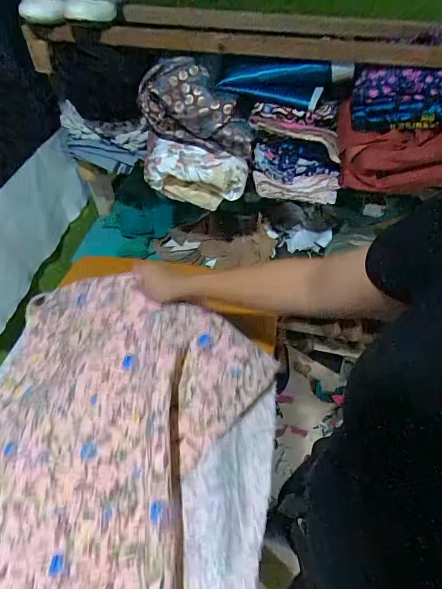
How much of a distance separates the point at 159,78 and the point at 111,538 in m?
0.734

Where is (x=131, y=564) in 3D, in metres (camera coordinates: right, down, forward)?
(-0.107, 0.322, 0.450)

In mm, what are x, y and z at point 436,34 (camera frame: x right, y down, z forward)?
(383, -461, 674)

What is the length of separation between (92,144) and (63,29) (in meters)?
0.219

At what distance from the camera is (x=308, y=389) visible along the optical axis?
4.676ft

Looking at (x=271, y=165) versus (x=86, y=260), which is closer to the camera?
(x=271, y=165)

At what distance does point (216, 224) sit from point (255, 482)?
71.8 cm

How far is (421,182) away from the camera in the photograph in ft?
2.343

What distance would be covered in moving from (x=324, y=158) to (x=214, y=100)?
0.792 ft

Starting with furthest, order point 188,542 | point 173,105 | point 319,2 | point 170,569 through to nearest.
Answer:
point 319,2, point 173,105, point 188,542, point 170,569

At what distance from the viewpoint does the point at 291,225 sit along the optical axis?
1.030 metres

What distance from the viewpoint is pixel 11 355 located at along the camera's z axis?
693 millimetres

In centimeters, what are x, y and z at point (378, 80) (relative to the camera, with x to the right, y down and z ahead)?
(27.5, -37.3, 66.1)

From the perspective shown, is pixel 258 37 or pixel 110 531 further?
pixel 258 37

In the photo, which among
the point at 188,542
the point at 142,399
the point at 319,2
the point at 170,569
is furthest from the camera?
the point at 319,2

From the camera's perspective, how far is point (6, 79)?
0.773m

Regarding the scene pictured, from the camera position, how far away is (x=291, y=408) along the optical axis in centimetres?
137.6

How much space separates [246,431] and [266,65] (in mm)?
638

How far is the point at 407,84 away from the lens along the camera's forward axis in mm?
650

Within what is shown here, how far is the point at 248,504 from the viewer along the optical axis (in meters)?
0.512

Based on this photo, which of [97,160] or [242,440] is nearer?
[242,440]

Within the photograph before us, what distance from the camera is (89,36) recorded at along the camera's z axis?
68.1cm

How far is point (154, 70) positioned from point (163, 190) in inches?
8.66
